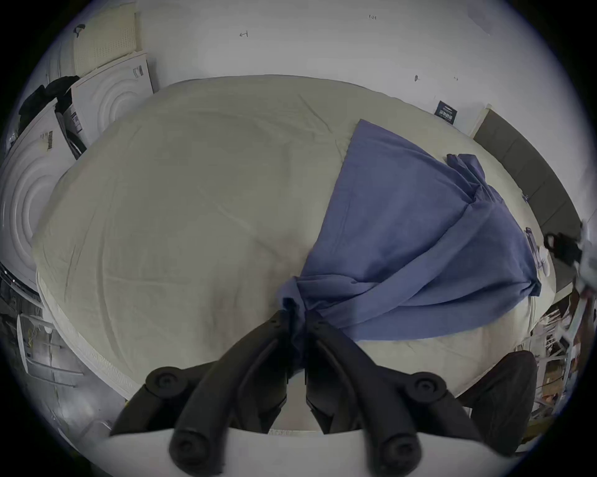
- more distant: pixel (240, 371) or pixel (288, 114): Pixel (288, 114).
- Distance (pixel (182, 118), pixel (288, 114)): 23.2 cm.
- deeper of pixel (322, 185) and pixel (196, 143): Pixel (196, 143).
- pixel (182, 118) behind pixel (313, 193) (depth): 9.1 cm.
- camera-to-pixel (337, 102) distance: 36.2 cm.
